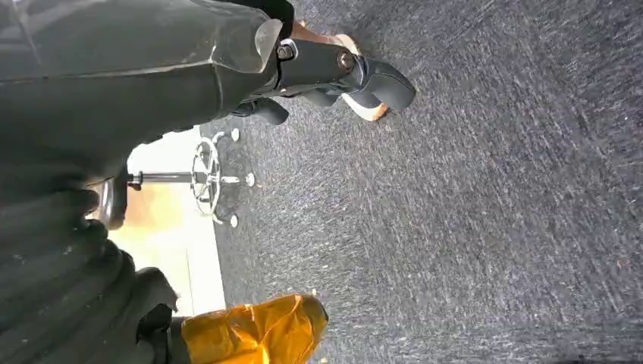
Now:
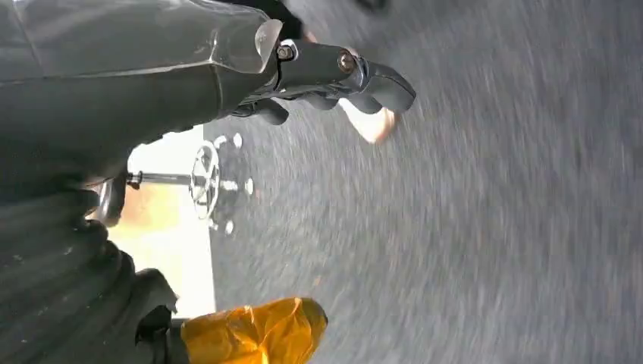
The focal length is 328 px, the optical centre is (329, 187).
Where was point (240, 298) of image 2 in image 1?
[249, 291]
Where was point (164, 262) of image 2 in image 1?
[169, 261]
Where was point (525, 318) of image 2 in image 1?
[533, 288]
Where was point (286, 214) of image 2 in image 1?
[290, 204]
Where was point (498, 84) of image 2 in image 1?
[495, 58]
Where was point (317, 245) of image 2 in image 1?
[322, 232]
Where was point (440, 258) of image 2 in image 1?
[446, 236]
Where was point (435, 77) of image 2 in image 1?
[431, 56]
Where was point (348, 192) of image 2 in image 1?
[350, 177]
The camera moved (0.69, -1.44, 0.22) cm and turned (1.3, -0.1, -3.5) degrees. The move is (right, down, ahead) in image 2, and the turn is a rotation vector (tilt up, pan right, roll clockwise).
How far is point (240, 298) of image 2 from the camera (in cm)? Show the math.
In image 1: (249, 291)
Lens distortion: small
Without the rotation = (249, 291) rotated by (-1.3, 0.1, 3.5) degrees = (243, 294)
Shift in y = 294 - 298 = -4 px, too small to triangulate
Depth: about 111.0 cm
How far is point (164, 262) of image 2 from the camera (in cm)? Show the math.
In image 1: (169, 261)
Lens distortion: small
Without the rotation = (169, 261) rotated by (-1.3, 0.1, 3.5) degrees = (164, 259)
Shift in y = 259 - 262 = -3 px, too small to triangulate
Depth: about 116.0 cm
